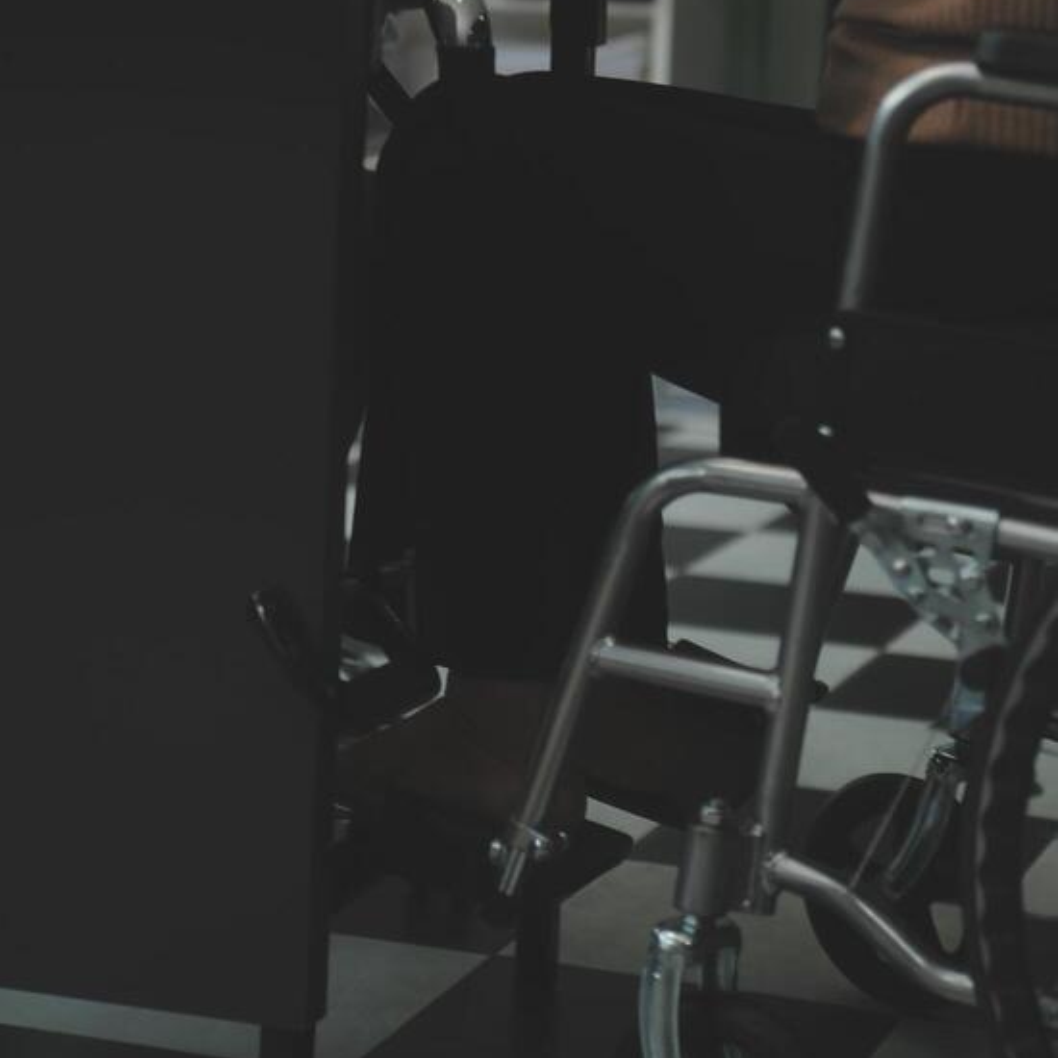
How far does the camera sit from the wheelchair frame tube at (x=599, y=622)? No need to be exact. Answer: 2.4 m
